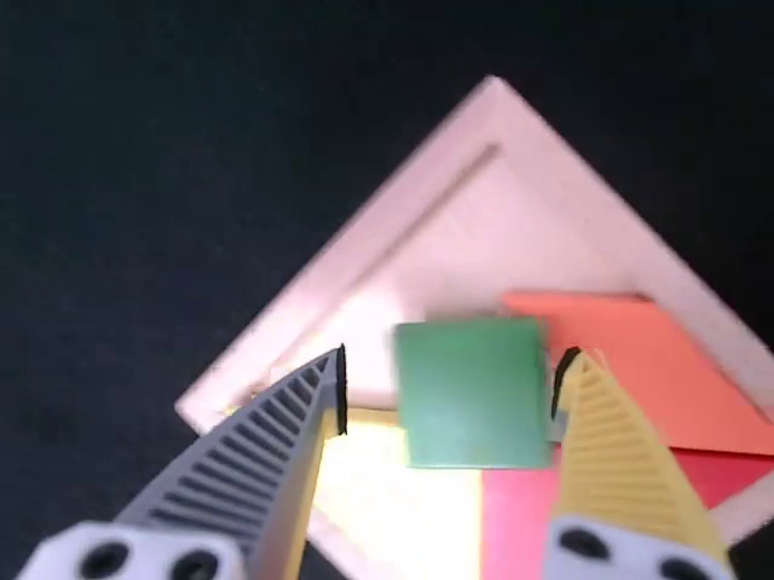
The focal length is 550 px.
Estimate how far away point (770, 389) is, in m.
0.132
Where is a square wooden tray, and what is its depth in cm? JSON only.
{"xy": [484, 218], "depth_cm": 13.8}
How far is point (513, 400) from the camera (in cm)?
12.5
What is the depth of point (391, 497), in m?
0.155
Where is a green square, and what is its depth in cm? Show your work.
Location: (469, 393)
Opposite edges: (474, 317), (484, 467)
Apparent span = sqrt((484 - 474)^2 + (467 - 317)^2) = 150 px
Actual span ≈ 3.6 cm
Distance = focal length * actual span / apparent span = 550 * 3.6 / 150 = 13.2 cm
